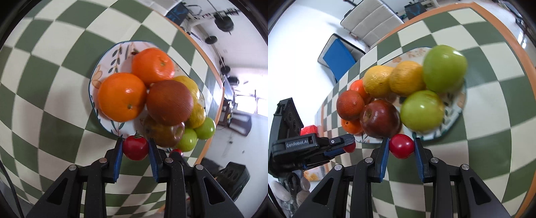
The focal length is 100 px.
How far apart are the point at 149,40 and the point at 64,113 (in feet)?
0.67

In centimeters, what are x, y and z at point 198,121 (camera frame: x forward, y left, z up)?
(17.4, -12.5, -1.6)

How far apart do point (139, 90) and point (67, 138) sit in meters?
0.14

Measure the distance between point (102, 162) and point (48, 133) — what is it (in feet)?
0.43

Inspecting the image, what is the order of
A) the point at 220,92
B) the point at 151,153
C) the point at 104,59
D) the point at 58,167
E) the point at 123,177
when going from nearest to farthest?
the point at 151,153 → the point at 104,59 → the point at 58,167 → the point at 123,177 → the point at 220,92

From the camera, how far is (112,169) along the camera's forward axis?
72 mm

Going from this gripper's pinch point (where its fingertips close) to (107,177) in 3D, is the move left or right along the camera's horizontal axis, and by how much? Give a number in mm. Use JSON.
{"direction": "left", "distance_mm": 20}

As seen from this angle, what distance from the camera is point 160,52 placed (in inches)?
4.74

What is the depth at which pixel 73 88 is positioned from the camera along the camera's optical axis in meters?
0.14

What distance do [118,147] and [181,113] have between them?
2.95 inches

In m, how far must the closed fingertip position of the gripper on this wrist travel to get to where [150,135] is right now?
0.03

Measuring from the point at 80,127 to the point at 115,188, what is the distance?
175mm

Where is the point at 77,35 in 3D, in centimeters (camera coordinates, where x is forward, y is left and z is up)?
(11.5, 9.7, 13.2)

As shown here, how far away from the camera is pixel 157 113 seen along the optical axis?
105 mm

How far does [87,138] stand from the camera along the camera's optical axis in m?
0.16

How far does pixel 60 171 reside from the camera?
5.63 inches

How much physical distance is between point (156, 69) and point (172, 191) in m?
0.13

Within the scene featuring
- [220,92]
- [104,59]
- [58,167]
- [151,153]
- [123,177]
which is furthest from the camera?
[220,92]

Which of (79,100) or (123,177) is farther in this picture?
(123,177)

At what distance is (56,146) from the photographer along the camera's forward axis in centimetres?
13.6

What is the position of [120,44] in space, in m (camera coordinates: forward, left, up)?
(0.121, 0.021, 0.100)

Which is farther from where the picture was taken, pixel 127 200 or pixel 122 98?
pixel 127 200

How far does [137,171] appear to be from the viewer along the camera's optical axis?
21.4 centimetres

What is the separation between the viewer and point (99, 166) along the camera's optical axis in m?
0.07

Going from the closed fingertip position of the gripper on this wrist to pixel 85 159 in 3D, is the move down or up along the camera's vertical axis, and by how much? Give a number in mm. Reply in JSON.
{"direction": "down", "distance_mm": 50}

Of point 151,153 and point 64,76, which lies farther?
point 64,76

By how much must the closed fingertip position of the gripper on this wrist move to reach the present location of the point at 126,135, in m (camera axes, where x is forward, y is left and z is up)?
(0.027, 0.012, 0.001)
